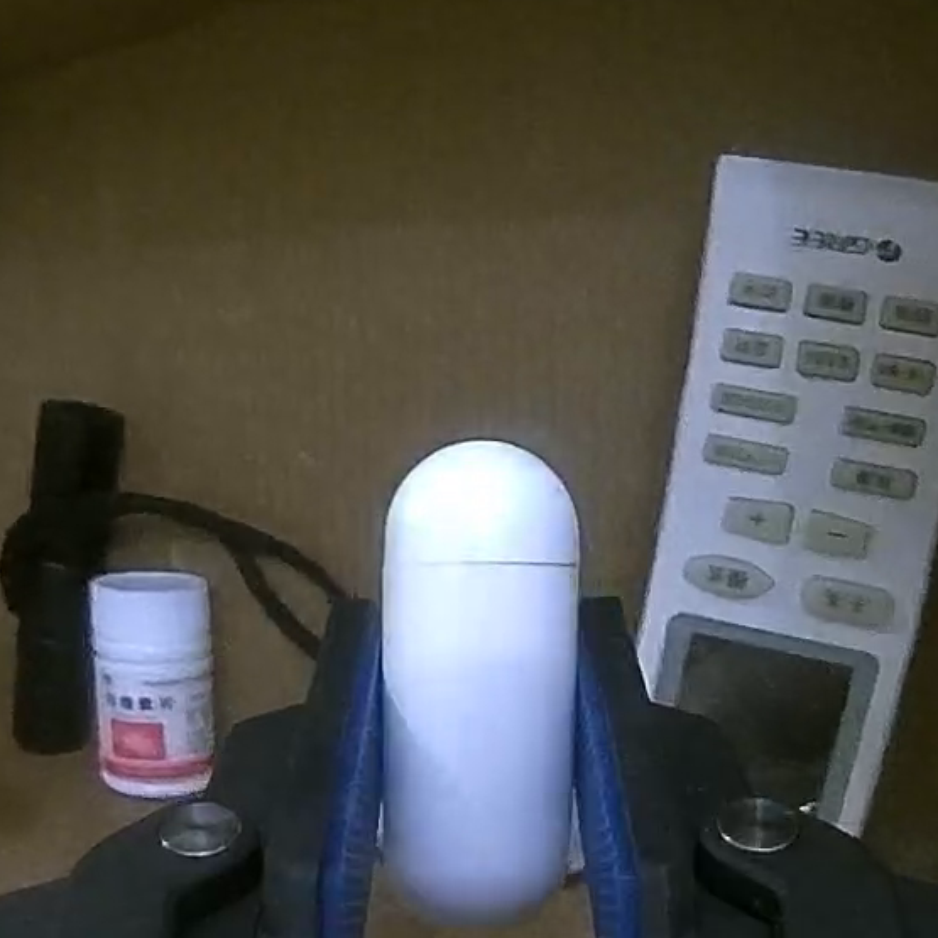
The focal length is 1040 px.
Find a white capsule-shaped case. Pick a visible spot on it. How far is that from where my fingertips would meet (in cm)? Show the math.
Where the fingertips would meet: at (490, 655), depth ≈ 12.9 cm
White capsule-shaped case: at (482, 698), depth ≈ 10.3 cm
Ahead = object depth − fingertip depth = 10.3 − 12.9 = -2.6 cm
Right of the fingertips ≈ -0.1 cm
Down from the fingertips ≈ -0.3 cm
Total distance = √(ahead² + right² + down²) = √((-2.6)² + (-0.1)² + (-0.3)²) = 2.6 cm
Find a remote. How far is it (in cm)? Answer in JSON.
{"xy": [812, 458], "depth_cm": 15.4}
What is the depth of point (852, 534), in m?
0.15
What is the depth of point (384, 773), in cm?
10.4
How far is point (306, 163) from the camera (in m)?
0.22
